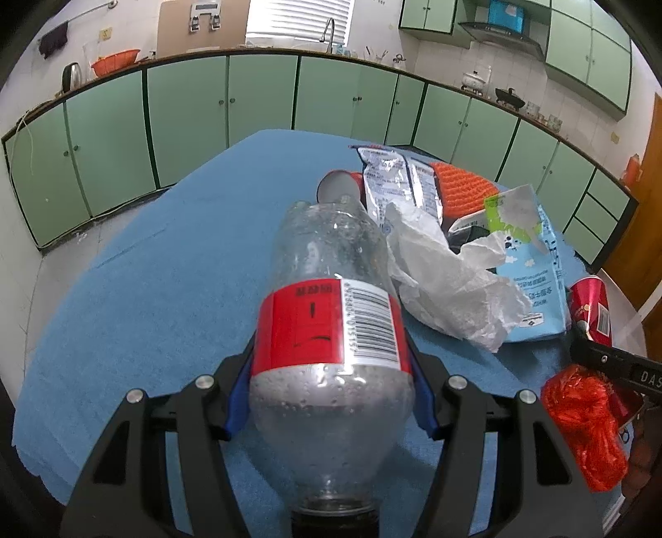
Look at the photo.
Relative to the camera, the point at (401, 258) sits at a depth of 0.139 metres.
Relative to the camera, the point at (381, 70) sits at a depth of 1.446 metres.
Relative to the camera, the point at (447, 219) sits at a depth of 0.234 metres.
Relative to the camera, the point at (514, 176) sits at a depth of 1.582 metres.
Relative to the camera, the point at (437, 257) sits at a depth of 0.132 metres.
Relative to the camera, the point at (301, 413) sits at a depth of 0.064 metres.
